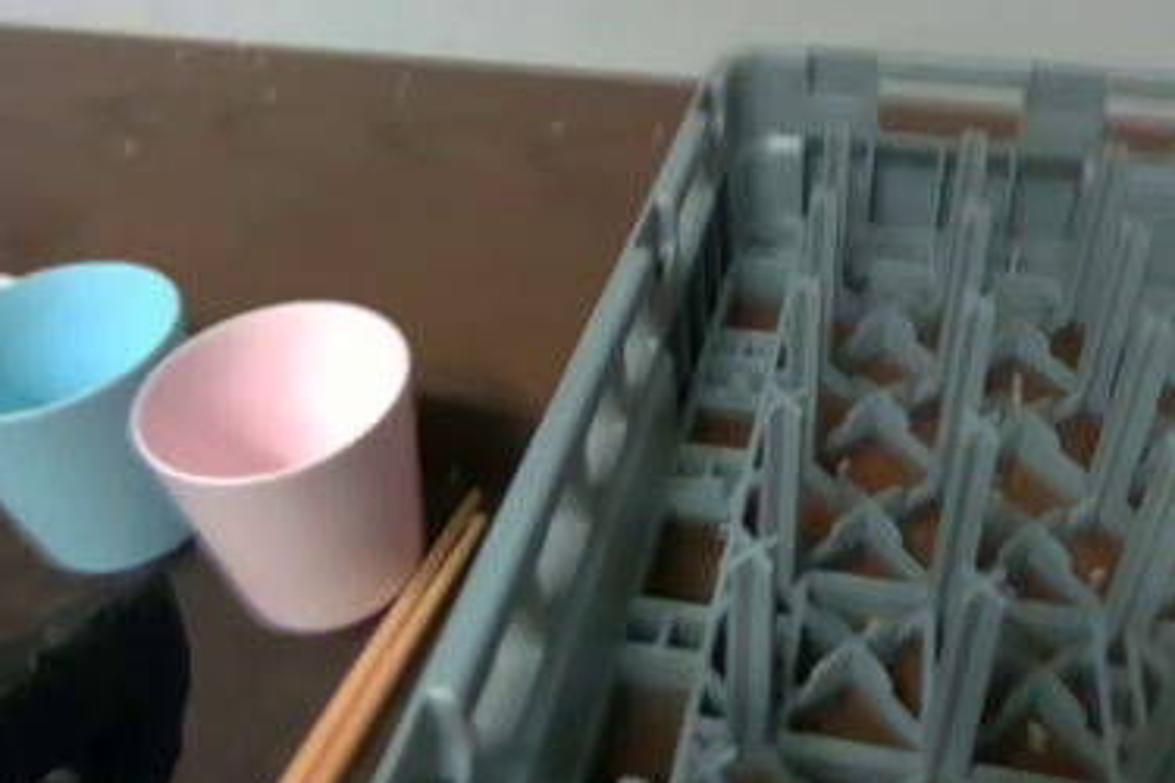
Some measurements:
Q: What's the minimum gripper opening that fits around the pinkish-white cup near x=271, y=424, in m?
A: 0.068 m
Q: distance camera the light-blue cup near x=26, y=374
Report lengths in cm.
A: 33.4 cm
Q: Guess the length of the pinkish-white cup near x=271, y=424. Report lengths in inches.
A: 3.9 in
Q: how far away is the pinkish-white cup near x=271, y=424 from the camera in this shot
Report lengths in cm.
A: 32.9 cm
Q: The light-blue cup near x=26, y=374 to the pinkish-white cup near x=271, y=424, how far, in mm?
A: 85 mm
